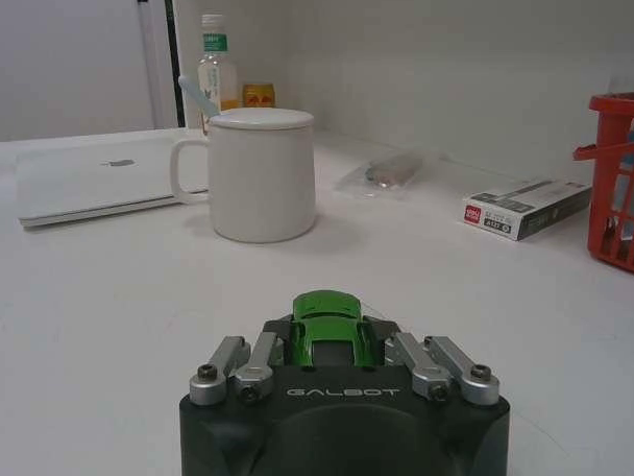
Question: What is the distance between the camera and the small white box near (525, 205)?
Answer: roughly 36.2 centimetres

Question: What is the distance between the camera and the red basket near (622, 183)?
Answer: roughly 27.8 centimetres

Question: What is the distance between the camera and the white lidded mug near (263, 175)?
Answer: roughly 31.2 centimetres

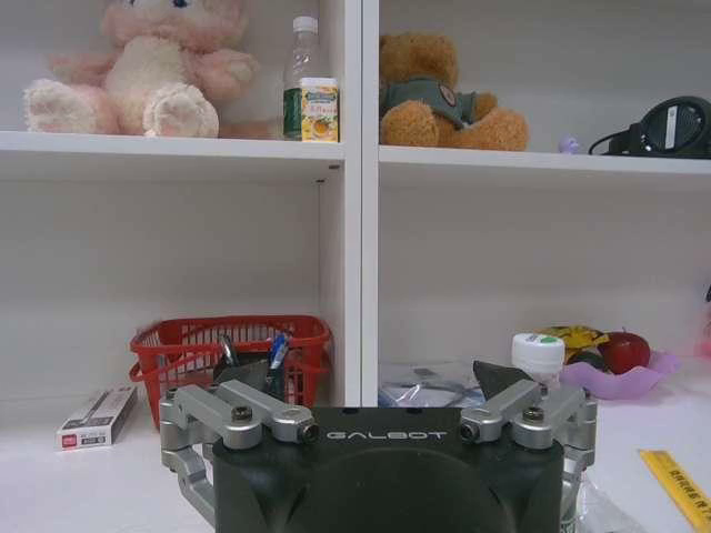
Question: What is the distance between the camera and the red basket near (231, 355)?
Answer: roughly 49.6 centimetres

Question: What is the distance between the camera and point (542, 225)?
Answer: roughly 79.1 centimetres

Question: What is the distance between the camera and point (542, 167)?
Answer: roughly 52.4 centimetres

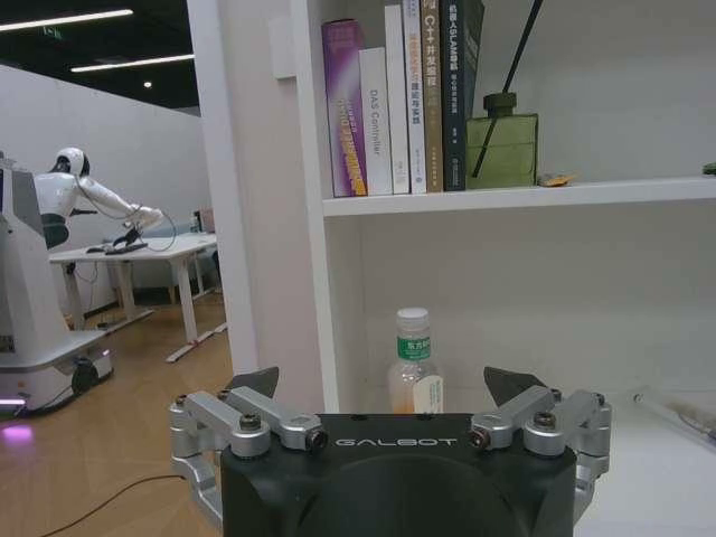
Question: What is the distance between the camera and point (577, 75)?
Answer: roughly 64.1 centimetres

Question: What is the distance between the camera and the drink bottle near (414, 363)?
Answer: roughly 54.0 centimetres

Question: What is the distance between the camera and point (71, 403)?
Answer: roughly 245.1 centimetres

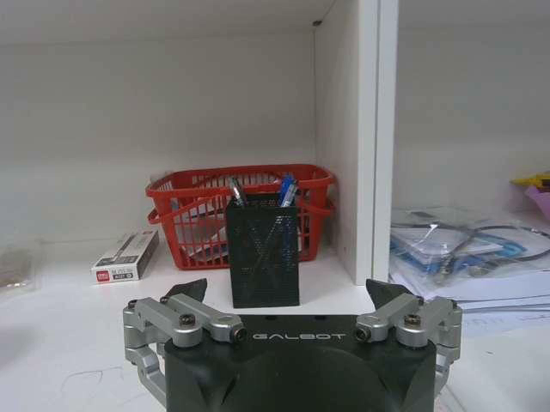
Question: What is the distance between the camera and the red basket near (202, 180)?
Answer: roughly 58.0 centimetres

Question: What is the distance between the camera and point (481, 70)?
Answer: roughly 56.9 centimetres

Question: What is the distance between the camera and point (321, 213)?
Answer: roughly 43.3 centimetres

